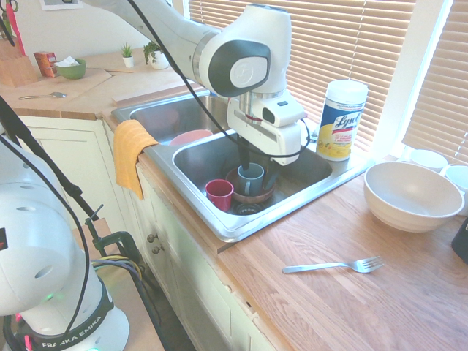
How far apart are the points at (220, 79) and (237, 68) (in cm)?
2.9
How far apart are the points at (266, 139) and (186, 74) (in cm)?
18.7
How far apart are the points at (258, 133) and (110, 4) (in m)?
0.33
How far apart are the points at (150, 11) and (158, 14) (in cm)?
1.4
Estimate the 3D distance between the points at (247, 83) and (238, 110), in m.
0.17
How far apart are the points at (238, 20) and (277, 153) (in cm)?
23.1
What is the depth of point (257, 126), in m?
0.57
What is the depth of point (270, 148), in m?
0.56
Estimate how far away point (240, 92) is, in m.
0.45
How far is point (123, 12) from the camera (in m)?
0.39
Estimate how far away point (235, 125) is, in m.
0.64
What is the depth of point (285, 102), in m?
0.51
